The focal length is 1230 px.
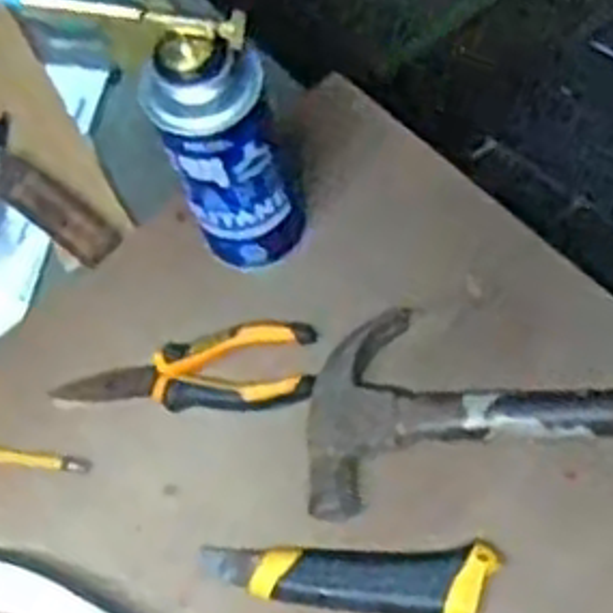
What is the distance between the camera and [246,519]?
0.718 metres

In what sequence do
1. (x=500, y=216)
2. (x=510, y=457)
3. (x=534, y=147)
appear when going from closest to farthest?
(x=510, y=457) < (x=500, y=216) < (x=534, y=147)

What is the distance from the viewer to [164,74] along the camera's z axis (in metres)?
0.651

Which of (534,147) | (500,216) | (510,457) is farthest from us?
(534,147)

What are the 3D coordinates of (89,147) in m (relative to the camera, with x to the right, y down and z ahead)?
(-0.151, -0.112, 0.881)

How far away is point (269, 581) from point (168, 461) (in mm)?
103

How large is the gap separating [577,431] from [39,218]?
1.215 ft

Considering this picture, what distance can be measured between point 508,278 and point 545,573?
0.590 ft

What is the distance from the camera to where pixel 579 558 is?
67.4cm

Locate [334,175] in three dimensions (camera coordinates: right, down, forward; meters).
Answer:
(0.018, -0.084, 0.787)

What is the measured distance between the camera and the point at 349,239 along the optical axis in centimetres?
77.3

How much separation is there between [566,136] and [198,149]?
438 millimetres

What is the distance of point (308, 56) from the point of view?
1.946m

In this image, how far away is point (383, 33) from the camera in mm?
1868

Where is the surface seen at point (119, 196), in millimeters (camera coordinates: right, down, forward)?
(-125, -75, 852)

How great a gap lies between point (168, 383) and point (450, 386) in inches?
6.65

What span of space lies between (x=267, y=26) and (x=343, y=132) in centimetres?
117.4

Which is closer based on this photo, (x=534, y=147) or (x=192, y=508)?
(x=192, y=508)

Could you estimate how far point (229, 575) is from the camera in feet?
2.314

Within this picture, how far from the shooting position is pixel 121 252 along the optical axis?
818 millimetres

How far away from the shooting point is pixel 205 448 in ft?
2.429
